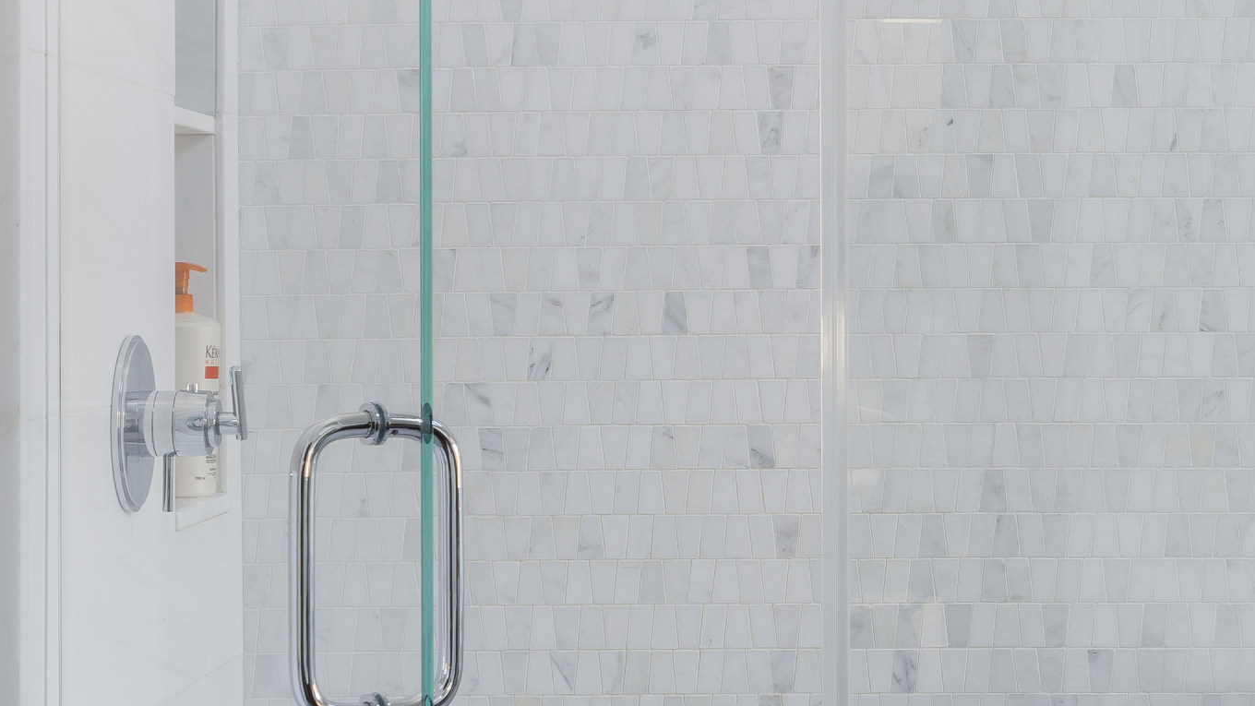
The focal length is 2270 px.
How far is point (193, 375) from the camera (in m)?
1.670
